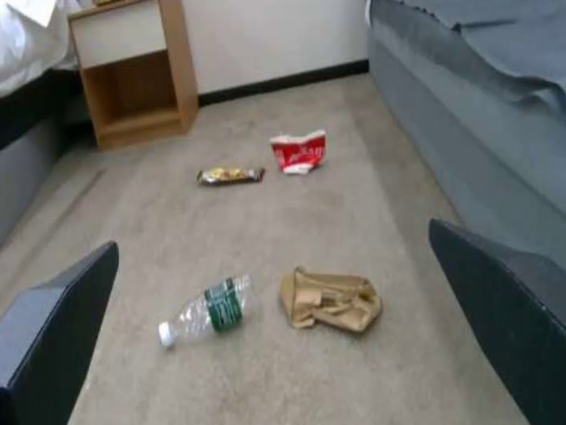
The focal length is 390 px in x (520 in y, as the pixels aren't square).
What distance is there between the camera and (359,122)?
1391mm

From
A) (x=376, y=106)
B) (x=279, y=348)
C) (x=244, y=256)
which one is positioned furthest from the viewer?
(x=376, y=106)

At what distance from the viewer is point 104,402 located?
2.018ft

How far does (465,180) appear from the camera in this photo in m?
0.78

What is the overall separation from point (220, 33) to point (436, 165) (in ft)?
3.90

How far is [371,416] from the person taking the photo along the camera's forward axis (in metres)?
0.55

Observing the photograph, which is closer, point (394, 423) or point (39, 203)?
point (394, 423)

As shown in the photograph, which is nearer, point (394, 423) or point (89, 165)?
point (394, 423)

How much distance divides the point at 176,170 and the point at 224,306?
74.3 cm

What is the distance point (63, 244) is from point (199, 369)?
2.098ft

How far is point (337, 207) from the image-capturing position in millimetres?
976

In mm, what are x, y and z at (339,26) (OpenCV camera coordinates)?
(248, -631, 1790)

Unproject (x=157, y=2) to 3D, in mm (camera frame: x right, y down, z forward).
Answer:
(-479, -597, 1432)

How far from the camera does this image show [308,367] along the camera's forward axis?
62.1 centimetres

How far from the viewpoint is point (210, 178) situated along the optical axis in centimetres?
118.5

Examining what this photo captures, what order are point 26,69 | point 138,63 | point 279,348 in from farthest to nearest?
1. point 138,63
2. point 26,69
3. point 279,348

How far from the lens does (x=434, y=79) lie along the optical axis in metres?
0.84

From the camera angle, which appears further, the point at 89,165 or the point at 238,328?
the point at 89,165

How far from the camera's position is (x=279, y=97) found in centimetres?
178.2

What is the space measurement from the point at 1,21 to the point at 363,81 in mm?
1375

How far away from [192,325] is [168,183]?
0.63m

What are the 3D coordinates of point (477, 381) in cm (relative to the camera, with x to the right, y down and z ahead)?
(26.1, 17.2, 56.4)

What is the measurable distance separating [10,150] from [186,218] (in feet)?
2.22
